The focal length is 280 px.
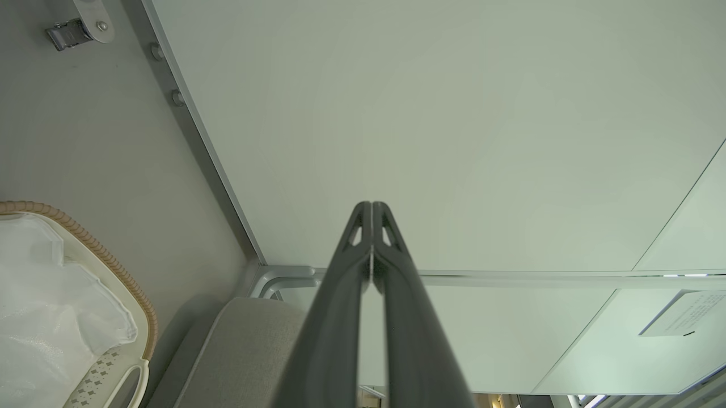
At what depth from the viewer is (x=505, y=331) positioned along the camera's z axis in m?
1.030

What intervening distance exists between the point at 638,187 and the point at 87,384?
41.88 inches

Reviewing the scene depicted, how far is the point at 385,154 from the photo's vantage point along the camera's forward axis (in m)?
0.619

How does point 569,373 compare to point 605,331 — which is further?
point 569,373

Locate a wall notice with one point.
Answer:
(683, 313)

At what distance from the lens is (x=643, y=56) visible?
1.458 ft

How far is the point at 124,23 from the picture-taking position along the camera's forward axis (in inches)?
19.47

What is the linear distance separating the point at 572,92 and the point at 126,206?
85.5cm

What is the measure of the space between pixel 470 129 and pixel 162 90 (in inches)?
26.29

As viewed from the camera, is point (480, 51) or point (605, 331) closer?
point (480, 51)

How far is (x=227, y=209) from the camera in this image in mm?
835

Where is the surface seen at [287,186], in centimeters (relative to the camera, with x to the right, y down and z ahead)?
(-19.5, -1.9, 70.0)

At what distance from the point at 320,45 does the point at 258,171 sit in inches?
13.25

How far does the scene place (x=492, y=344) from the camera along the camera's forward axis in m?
1.103

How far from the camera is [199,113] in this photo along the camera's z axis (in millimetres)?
594

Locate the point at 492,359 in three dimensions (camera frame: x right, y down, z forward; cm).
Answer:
(55.0, 72.4, 117.9)

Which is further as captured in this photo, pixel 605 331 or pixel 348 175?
pixel 605 331

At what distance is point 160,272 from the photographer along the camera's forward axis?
585 mm
